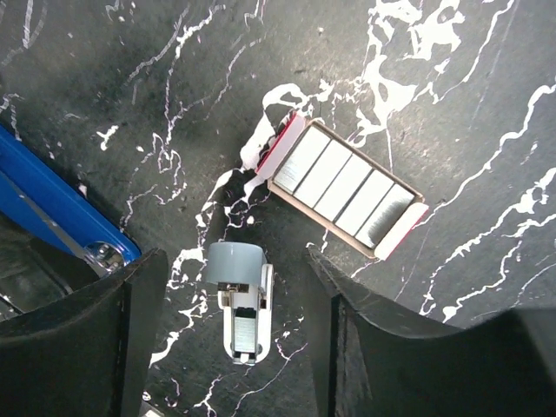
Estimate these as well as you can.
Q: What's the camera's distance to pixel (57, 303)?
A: 3.4 in or so.
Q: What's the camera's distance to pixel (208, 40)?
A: 7.4 in or so.
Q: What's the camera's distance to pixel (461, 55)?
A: 7.3 in or so.
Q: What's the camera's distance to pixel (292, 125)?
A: 7.2 in or so.
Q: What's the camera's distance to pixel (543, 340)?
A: 1.3 in or so.
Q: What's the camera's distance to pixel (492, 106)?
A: 7.5 in or so.
